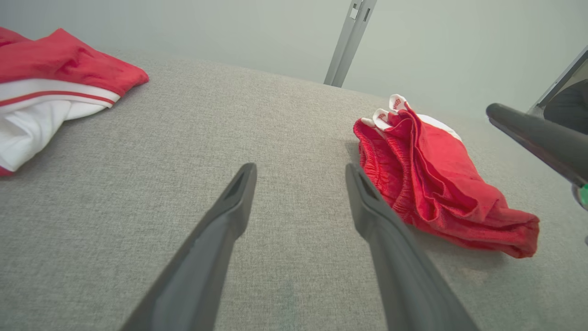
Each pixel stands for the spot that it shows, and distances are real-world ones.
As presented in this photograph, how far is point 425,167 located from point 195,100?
26.4cm

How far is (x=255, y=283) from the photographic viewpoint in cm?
15.0

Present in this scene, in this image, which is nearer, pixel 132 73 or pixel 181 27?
pixel 132 73

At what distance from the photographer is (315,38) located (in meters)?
0.682

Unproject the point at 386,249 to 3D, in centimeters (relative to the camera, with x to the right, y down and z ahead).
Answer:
(2.7, 2.8, 6.6)

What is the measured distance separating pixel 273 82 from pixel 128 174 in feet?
0.884

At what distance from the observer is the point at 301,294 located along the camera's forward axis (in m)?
0.153

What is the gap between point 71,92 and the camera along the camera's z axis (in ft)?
0.663

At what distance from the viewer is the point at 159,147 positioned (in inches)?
8.15

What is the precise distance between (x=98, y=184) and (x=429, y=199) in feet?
0.858

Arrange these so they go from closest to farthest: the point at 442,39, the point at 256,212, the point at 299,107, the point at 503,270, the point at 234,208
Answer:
the point at 234,208 → the point at 256,212 → the point at 503,270 → the point at 299,107 → the point at 442,39

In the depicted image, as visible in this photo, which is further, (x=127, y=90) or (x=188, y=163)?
(x=127, y=90)

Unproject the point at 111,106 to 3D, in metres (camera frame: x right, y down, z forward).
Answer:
(-0.196, -0.052, 0.232)

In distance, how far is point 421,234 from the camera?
212mm

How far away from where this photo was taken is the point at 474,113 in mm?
978

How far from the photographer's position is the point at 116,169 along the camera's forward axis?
0.179 metres

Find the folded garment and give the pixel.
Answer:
(441,183)

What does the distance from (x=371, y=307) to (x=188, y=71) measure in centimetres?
37.1
